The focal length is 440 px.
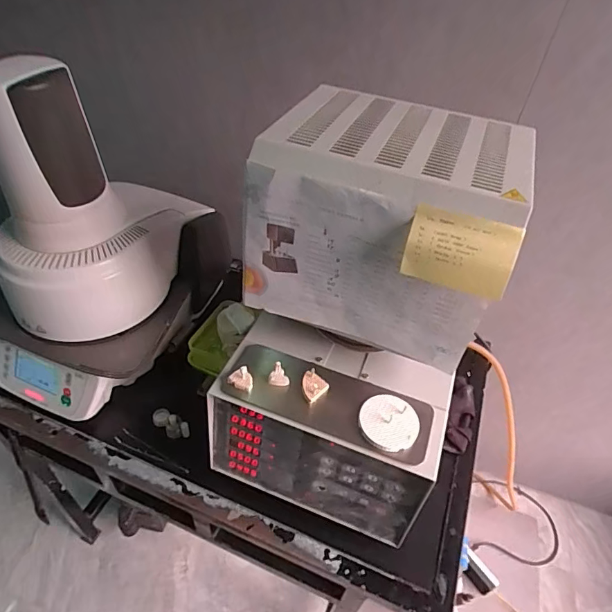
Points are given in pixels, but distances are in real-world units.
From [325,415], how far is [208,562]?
3.147ft

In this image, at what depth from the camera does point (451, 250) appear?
431mm

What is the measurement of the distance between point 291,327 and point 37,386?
46.2 centimetres

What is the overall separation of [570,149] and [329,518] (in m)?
0.77

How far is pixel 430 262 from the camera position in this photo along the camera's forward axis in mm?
440

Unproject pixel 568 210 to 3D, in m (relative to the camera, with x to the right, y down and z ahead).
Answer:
(0.513, -0.187, 0.860)

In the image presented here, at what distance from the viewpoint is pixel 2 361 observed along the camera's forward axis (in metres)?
0.78

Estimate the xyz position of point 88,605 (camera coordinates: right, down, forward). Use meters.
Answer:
(-0.581, 0.801, 1.179)

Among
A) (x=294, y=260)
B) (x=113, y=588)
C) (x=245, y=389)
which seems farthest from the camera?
(x=113, y=588)

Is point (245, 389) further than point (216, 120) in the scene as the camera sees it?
No

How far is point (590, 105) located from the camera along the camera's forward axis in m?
0.75

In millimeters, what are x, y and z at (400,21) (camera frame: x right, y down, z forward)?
(153, -459, 712)

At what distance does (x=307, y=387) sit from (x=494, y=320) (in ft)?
2.17

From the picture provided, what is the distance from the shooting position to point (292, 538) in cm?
68.6

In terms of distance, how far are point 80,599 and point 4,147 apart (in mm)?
1195

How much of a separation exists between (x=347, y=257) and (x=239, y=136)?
0.45 metres

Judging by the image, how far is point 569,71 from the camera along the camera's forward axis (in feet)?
2.37

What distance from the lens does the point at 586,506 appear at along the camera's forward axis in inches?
57.58

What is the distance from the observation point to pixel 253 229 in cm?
52.4

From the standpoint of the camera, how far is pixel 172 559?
1.27 m

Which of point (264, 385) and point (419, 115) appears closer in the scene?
point (419, 115)

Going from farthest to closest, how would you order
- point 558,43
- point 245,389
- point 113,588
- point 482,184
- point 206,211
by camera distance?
1. point 113,588
2. point 206,211
3. point 558,43
4. point 245,389
5. point 482,184

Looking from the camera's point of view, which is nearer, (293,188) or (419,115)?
(293,188)
